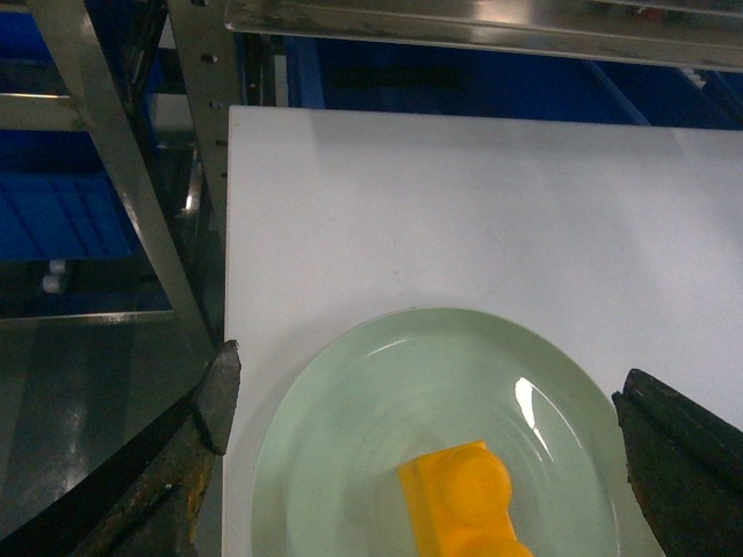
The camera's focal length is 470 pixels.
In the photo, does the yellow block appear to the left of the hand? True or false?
False.
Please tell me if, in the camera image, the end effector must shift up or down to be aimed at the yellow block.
Per the wrist feed, pointing the jaws at the yellow block needs a move down.
